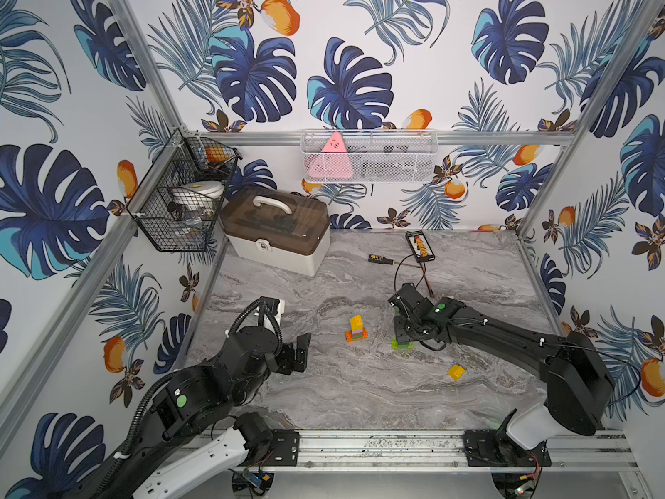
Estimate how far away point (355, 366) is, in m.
0.897
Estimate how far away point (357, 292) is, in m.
1.053
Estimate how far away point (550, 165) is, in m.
1.037
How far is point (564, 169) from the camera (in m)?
1.013
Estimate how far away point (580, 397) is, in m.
0.436
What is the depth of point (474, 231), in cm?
125.9
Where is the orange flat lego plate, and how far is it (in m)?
(361, 334), 0.940 m
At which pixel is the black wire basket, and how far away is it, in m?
(178, 199), 0.815 m
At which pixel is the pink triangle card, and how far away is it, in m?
(332, 163), 0.886 m
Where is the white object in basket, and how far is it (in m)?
(200, 194), 0.811 m
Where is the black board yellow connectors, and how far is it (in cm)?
(419, 244), 116.7 cm
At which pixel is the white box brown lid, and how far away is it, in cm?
(284, 228), 100.7 cm
